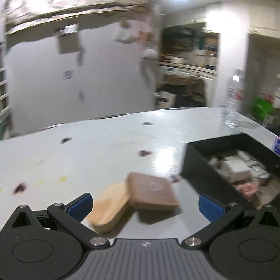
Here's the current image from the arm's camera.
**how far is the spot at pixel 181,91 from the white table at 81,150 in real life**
Best guess: 105.2 centimetres.

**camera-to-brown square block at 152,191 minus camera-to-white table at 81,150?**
Something like -14.3 centimetres.

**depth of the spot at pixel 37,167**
I'd estimate 30.4 centimetres.

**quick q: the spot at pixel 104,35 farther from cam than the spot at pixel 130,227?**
yes

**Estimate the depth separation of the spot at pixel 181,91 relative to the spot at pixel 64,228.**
115.0 centimetres farther.

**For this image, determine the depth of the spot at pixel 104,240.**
Estimated at 5.7 centimetres.

